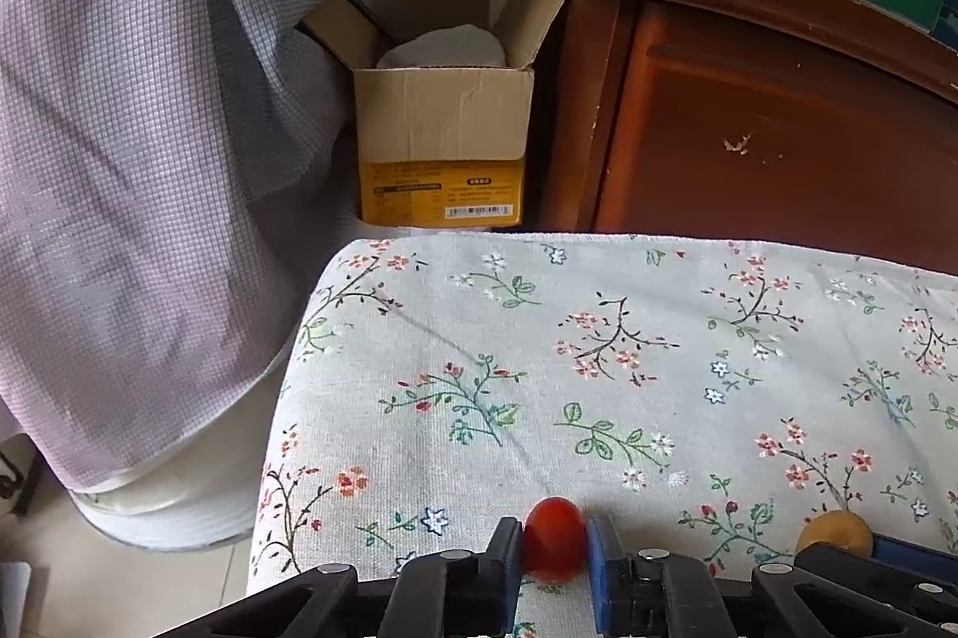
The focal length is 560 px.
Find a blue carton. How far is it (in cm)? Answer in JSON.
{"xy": [957, 24], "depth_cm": 35.6}
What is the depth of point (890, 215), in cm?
30.4
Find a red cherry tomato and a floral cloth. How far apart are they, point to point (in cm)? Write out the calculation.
Red cherry tomato: pixel (552, 546), depth ≈ 14.5 cm
Floral cloth: pixel (707, 393), depth ≈ 23.5 cm
Difference across the image ≈ 7.6 cm
Depth difference = 23.5 - 14.5 = 9.0 cm
Distance = sqrt(difference across the image^2 + depth difference^2) = sqrt(7.6^2 + 9.0^2) = 11.8 cm
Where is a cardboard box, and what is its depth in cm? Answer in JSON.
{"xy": [439, 132], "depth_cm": 35.6}
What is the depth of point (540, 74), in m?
0.368
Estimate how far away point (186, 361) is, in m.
0.343
